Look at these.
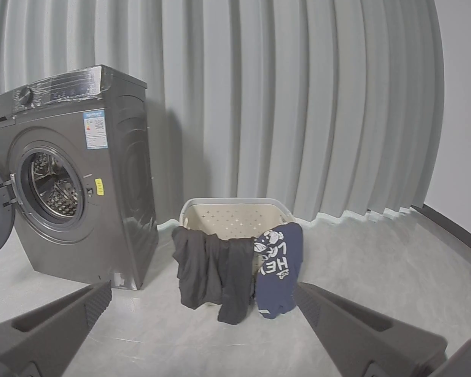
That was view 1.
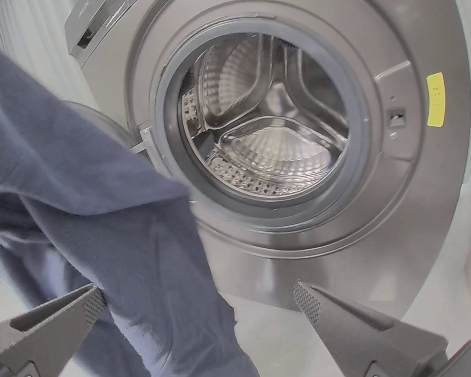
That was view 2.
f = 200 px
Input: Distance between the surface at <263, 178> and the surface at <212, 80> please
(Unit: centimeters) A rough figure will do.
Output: 32 cm
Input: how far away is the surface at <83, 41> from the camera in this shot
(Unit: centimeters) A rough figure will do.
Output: 26 cm
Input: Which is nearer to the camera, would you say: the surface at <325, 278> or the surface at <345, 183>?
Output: The surface at <345, 183>
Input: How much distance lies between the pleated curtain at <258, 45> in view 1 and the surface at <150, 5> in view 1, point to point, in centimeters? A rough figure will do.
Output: 61 cm
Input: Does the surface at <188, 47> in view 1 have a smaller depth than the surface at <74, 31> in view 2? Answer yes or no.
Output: No
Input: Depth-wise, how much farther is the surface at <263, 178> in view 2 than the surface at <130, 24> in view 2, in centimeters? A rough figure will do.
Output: 30 cm
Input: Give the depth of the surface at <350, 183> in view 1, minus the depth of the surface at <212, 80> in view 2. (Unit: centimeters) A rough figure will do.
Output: 75 cm
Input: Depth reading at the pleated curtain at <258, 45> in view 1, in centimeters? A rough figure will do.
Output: 90 cm
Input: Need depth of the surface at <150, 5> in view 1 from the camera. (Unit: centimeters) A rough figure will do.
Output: 72 cm
